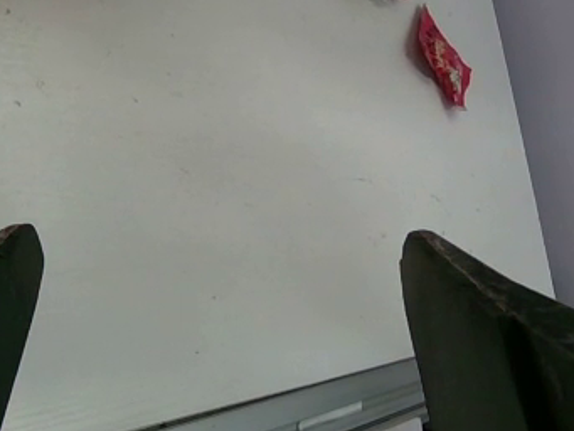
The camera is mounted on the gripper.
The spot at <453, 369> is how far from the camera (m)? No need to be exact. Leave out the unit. 0.12
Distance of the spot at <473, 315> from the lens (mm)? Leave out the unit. 104
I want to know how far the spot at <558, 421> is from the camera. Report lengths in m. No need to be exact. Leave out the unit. 0.08
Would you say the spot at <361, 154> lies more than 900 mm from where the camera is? no
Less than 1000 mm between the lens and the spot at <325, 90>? yes
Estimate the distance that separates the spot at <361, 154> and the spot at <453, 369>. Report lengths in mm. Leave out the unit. 482
